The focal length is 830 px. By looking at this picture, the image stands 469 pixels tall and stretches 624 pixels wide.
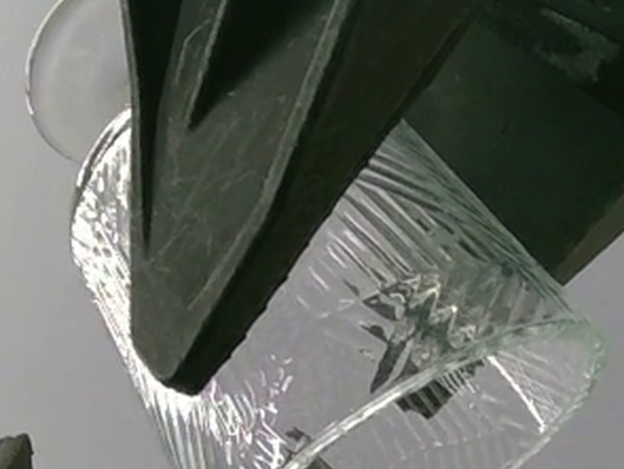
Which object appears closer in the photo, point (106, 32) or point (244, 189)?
point (244, 189)

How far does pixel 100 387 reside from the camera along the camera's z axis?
0.53 m

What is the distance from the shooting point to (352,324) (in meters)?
0.11

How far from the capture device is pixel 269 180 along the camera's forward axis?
0.10m

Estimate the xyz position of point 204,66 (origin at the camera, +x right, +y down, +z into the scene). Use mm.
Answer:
(-15, -22, 111)

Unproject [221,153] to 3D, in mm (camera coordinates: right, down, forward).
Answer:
(-12, -11, 111)

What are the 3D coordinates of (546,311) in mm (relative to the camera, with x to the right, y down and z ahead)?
(32, 11, 117)

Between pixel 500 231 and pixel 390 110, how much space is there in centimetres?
3.7

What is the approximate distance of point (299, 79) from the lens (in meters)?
0.10

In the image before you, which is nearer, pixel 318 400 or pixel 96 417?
pixel 318 400

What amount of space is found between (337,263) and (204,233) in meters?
0.02

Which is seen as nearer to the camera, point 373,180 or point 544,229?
point 373,180

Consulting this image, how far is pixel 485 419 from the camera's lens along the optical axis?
14.7 centimetres

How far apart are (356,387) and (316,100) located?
4.0 cm

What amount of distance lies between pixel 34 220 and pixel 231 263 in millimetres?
476

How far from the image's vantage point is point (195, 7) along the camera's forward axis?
0.12 m

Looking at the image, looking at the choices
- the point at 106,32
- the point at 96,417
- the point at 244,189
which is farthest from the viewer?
the point at 96,417

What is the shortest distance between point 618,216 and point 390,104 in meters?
0.08

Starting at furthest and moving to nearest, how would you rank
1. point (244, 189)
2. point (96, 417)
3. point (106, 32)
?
point (96, 417) > point (106, 32) > point (244, 189)

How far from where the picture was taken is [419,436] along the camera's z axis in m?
0.15

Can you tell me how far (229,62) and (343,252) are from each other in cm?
3.0

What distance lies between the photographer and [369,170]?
4.97 inches

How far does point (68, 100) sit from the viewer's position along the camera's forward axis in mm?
171
